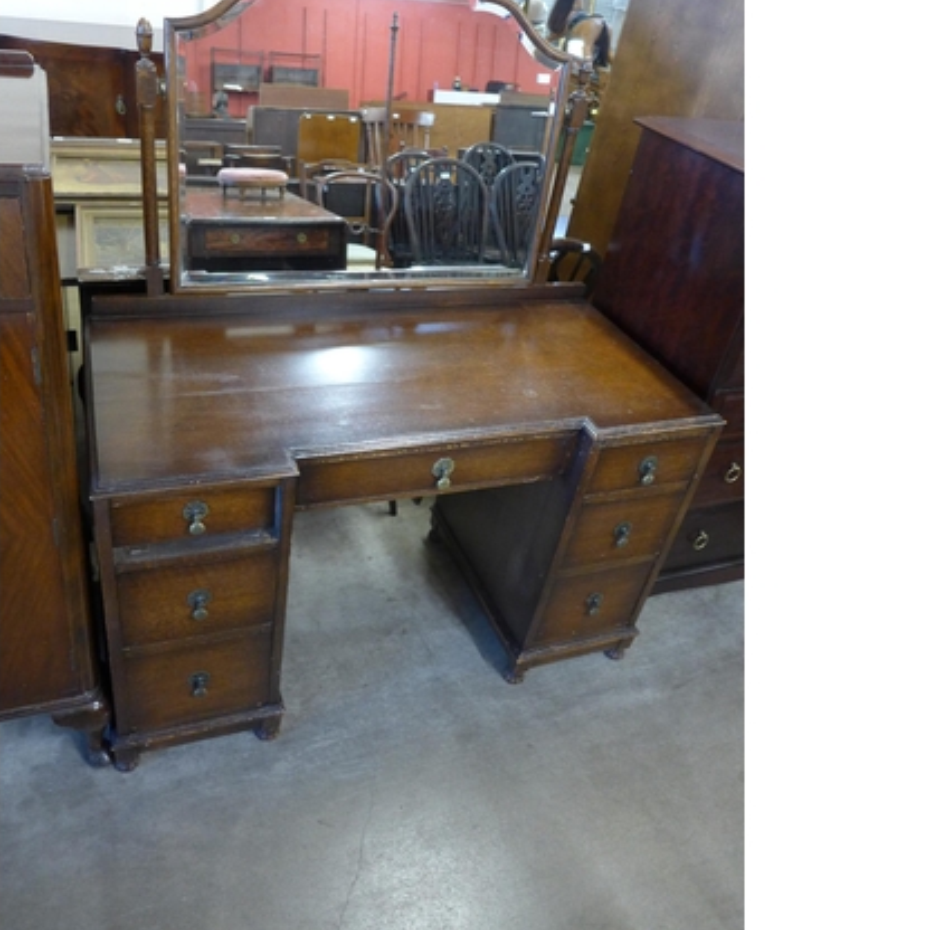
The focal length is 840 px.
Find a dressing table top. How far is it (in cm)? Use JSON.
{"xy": [356, 381], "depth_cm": 162.4}
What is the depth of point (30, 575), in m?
1.38
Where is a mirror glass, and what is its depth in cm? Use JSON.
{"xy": [349, 70], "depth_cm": 184.8}
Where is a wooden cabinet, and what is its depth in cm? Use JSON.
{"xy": [39, 479], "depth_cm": 130.5}
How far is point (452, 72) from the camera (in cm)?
187.7
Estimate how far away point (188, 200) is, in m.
1.71
